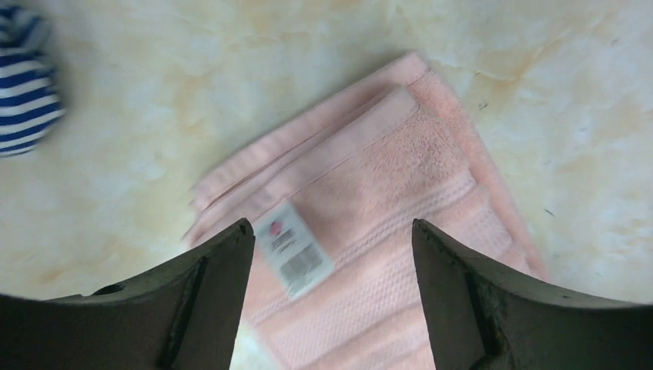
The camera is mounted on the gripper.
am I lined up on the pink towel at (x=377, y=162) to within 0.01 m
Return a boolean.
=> false
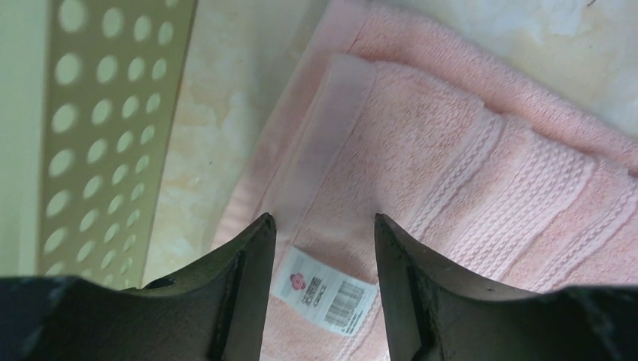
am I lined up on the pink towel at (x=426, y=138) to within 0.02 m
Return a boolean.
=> false
